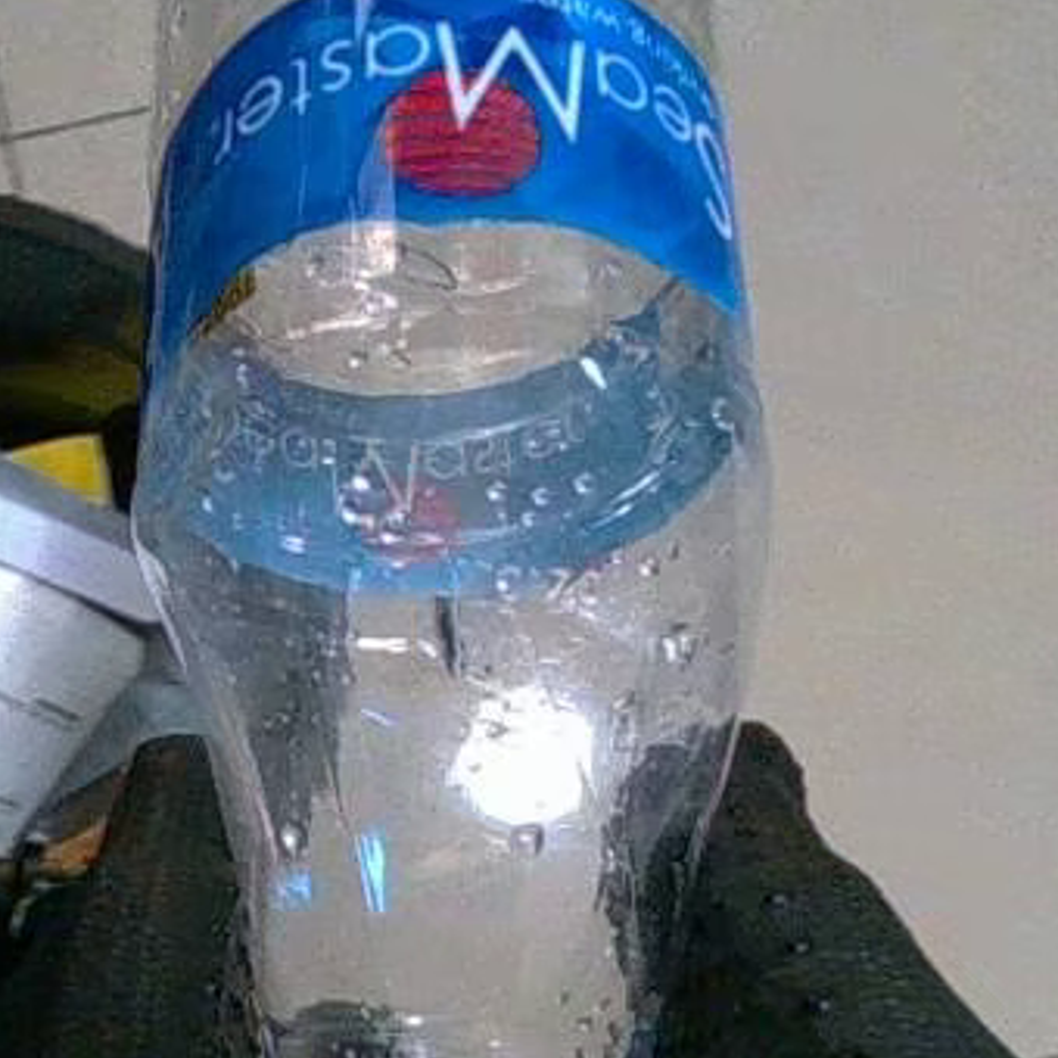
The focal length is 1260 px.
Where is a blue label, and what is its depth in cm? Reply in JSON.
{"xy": [412, 91], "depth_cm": 9.1}
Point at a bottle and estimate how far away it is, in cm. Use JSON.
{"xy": [455, 502], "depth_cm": 8.4}
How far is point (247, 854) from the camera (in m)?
0.080
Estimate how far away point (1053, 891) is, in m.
0.576
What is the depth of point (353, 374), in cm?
8.9
